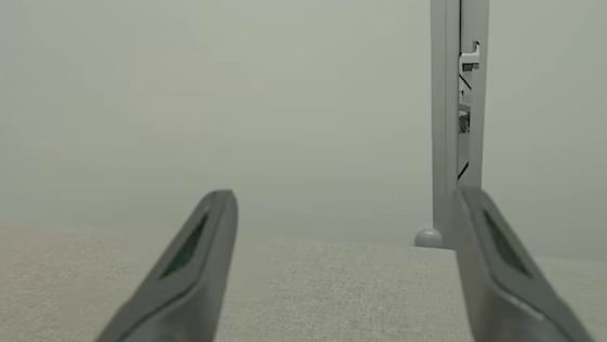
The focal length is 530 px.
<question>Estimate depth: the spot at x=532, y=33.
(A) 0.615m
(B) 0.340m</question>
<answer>(A)</answer>
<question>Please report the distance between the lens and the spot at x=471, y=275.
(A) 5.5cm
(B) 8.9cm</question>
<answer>(B)</answer>
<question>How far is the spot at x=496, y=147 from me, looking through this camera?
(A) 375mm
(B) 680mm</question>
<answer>(B)</answer>
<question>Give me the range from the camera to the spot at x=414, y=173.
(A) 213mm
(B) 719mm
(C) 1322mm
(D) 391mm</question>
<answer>(B)</answer>
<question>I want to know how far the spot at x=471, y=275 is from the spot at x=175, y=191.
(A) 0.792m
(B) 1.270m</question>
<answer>(A)</answer>
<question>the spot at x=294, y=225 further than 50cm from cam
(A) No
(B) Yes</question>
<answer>(B)</answer>
